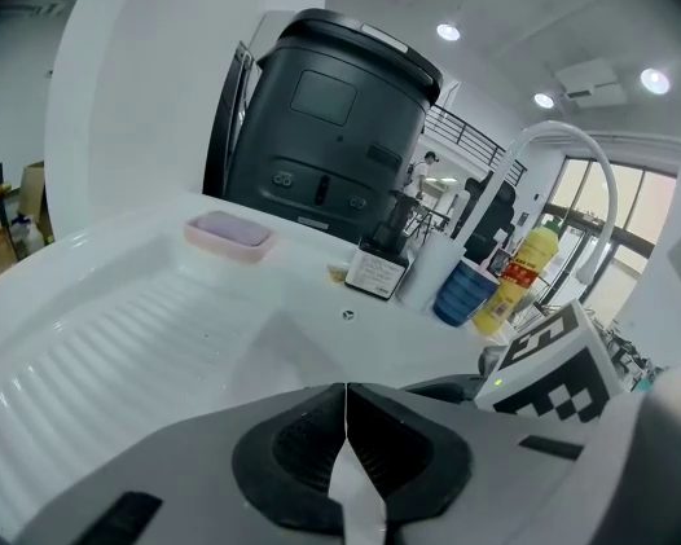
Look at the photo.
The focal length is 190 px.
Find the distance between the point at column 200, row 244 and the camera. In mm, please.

227 mm.

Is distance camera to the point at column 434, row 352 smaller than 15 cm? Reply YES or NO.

NO

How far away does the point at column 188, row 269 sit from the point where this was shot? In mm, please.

Roughly 237 mm from the viewpoint.

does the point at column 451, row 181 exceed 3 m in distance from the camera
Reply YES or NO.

YES

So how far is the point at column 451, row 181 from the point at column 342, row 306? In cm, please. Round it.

Straight line: 588 cm.

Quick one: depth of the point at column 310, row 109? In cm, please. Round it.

It's 44 cm away.

